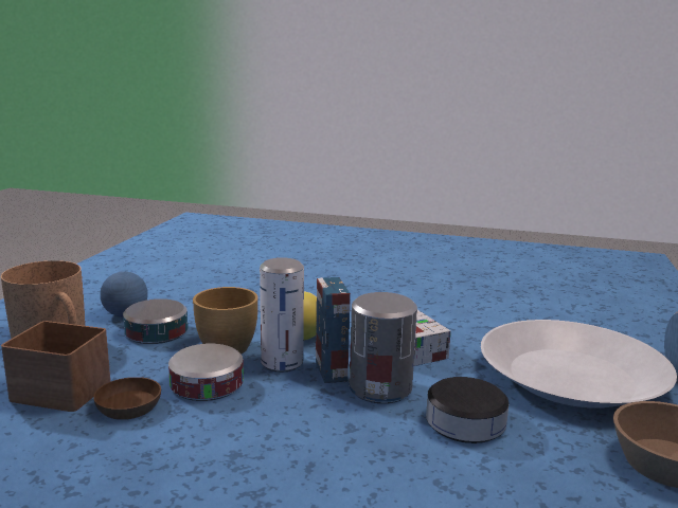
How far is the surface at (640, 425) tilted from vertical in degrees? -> 25 degrees
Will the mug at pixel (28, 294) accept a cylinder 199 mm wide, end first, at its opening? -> No
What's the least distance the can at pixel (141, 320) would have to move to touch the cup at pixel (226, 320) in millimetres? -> 34 mm
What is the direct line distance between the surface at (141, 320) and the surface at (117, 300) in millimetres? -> 82 mm
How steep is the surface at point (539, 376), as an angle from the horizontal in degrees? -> 0 degrees
